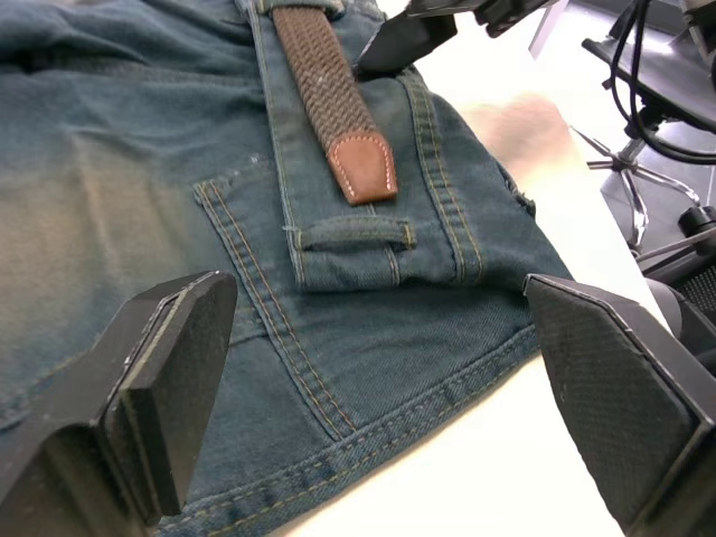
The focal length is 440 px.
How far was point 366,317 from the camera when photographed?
0.194 metres

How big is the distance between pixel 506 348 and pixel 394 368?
0.167ft

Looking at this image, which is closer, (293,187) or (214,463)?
(214,463)

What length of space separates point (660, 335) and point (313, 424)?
0.129m

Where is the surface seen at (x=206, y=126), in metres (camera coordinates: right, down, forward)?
(-0.085, -0.079, 0.248)

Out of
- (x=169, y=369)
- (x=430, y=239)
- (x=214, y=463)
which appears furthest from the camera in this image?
(x=430, y=239)

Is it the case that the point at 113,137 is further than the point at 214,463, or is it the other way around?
the point at 113,137

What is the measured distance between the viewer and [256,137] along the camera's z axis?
249 mm

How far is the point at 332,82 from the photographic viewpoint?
25.7cm

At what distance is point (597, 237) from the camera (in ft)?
0.832

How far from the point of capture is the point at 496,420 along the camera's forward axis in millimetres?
184

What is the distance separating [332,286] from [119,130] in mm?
150

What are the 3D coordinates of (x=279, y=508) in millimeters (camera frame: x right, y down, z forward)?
(-27, 83, 150)

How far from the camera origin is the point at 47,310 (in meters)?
0.172

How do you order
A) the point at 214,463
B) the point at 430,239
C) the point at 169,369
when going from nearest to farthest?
the point at 169,369 → the point at 214,463 → the point at 430,239

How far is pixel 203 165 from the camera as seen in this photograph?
231 mm

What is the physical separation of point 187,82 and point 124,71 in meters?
0.037

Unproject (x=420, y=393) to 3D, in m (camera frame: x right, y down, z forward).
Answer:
(0.025, 0.051, 0.179)

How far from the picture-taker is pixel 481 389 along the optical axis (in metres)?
0.183

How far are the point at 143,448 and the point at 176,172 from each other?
190mm

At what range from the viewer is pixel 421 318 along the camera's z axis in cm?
19.7

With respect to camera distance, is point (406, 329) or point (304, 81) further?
point (304, 81)

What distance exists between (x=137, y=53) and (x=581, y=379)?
0.957 feet
